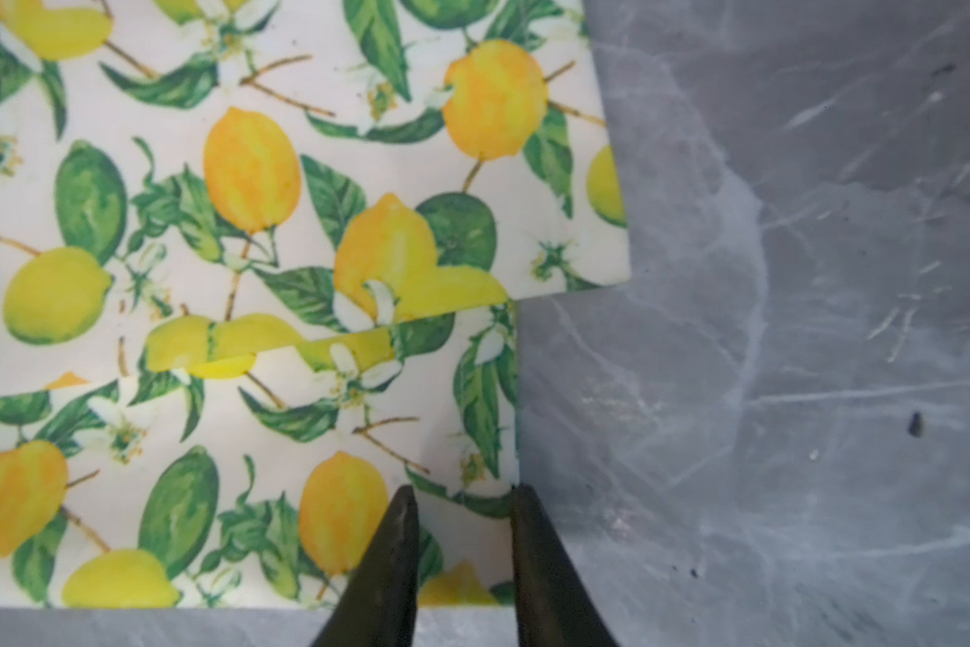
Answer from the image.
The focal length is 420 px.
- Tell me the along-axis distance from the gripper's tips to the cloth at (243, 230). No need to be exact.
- 3 centimetres
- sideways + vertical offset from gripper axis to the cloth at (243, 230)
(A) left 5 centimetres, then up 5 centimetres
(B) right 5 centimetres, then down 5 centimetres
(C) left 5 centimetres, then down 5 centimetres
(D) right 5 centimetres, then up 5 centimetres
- A
